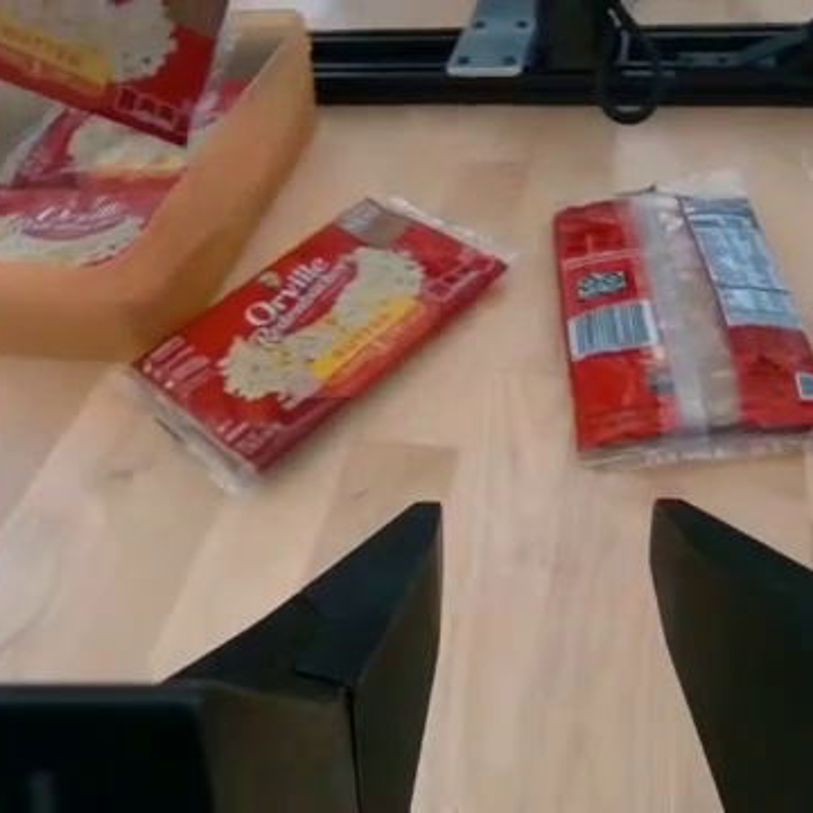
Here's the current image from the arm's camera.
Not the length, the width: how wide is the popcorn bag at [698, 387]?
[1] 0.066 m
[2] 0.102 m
2

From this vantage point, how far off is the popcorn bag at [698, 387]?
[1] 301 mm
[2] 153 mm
1

